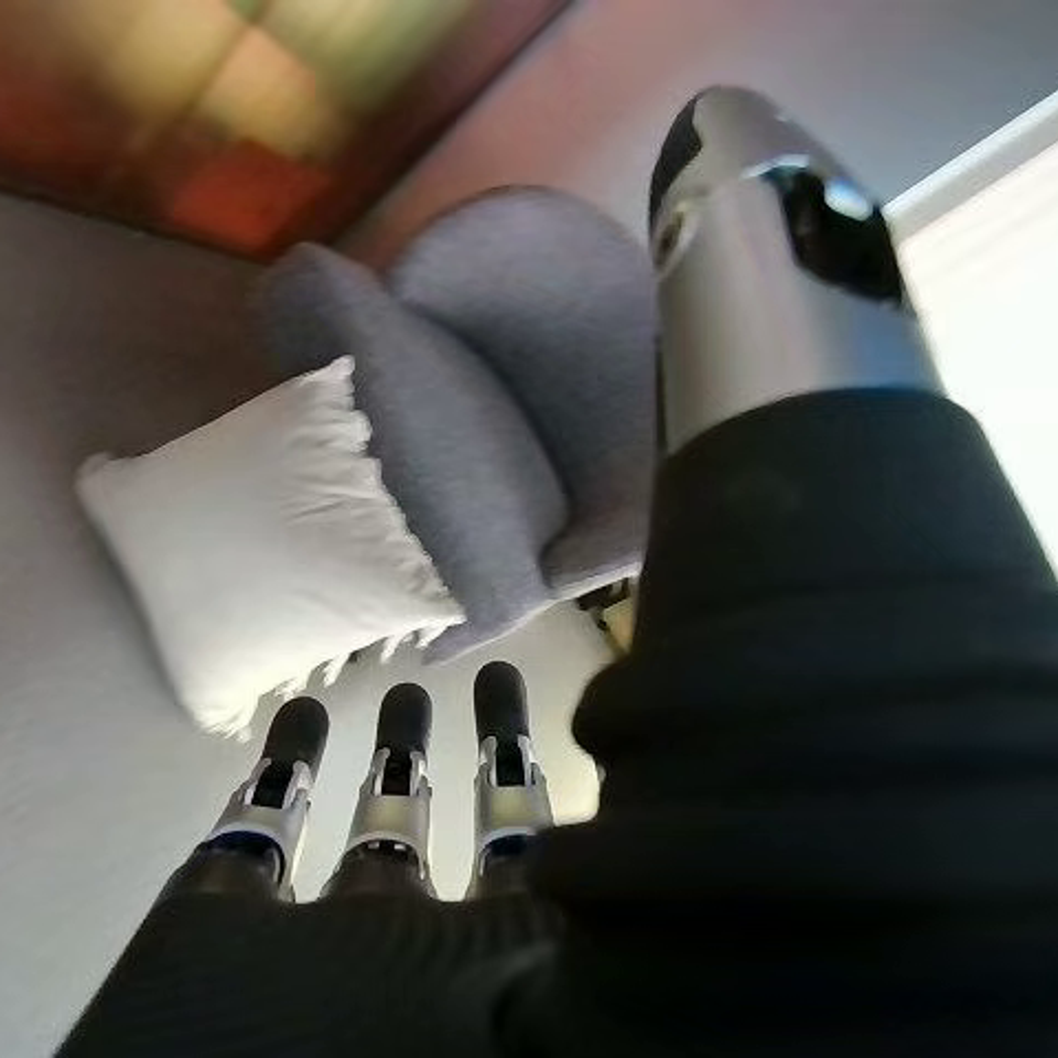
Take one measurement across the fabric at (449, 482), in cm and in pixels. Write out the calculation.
Real span ≈ 60.8 cm
Endpoints: (324, 249), (523, 620)
Span in pixels = √((523 - 324)² + (620 - 249)²) = 421 px
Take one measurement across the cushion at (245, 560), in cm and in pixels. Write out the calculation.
Real span ≈ 33.7 cm
Endpoints: (142, 605), (389, 498)
Span in pixels = √((389 - 142)² + (605 - 498)²) = 269 px
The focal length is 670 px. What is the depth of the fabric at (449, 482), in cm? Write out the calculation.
Depth = focal length × real span / span in pixels = 670 × 60.8 / 421 = 96.8 cm
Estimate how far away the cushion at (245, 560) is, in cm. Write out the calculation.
Depth = focal length × real span / span in pixels = 670 × 33.7 / 269 = 83.9 cm
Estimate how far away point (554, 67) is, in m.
1.511
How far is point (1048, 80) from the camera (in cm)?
121.8
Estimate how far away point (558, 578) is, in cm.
104.8
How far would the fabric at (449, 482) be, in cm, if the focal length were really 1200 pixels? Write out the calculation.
Depth = focal length × real span / span in pixels = 1200 × 60.8 / 421 = 173.3 cm
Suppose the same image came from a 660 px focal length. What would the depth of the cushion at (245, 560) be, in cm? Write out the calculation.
Depth = focal length × real span / span in pixels = 660 × 33.7 / 269 = 82.7 cm
